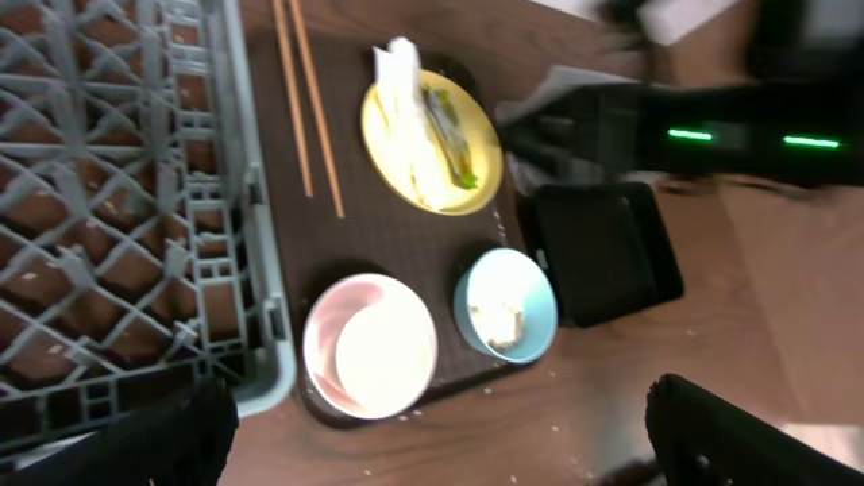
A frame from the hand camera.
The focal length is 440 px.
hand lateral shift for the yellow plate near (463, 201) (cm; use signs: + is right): 3.3
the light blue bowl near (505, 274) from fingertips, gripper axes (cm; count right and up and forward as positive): (8.0, -18.0, 36.5)
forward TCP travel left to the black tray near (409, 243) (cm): 35.1
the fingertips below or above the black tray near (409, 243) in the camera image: below
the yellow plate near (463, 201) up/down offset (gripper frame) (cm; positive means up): -11.2
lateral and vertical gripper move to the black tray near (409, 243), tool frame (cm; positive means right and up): (-2.7, -13.5)
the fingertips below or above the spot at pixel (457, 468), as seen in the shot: above
